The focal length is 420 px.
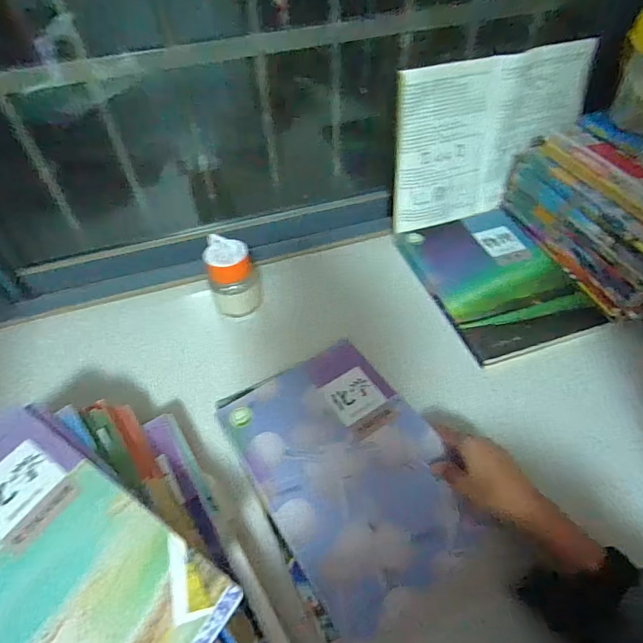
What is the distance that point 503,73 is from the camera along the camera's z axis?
2.288 ft

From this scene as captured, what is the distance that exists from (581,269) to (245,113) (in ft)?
1.949

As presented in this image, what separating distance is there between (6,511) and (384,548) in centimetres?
35.9

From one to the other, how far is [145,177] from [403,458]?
61.2 cm

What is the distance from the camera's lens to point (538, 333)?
2.259ft

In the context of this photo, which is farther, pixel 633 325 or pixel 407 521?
pixel 633 325

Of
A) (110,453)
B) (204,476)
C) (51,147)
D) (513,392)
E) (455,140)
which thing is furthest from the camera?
(455,140)

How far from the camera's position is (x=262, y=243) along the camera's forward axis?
30.41 inches

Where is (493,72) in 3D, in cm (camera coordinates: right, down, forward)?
(28.2, -40.7, 69.2)

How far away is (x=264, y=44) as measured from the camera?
2.067ft

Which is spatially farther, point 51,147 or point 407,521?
point 51,147

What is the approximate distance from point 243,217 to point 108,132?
0.822 feet

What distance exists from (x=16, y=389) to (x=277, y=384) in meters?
0.405

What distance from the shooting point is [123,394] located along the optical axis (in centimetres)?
57.7

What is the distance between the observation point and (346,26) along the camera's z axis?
64.1cm

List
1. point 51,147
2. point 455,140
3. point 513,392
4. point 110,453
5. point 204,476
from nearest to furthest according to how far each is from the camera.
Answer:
point 110,453
point 204,476
point 513,392
point 51,147
point 455,140

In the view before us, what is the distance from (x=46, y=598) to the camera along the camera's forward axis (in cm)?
32.1

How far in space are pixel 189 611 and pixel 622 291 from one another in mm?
673

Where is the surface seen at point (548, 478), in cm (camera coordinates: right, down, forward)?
(28.4, 19.7, 52.9)

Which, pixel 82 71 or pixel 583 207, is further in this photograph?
pixel 583 207

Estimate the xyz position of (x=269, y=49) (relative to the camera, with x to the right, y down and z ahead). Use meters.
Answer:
(-0.078, -0.409, 0.635)

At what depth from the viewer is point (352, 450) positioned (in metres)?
0.504

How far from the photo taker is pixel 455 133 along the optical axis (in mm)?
726
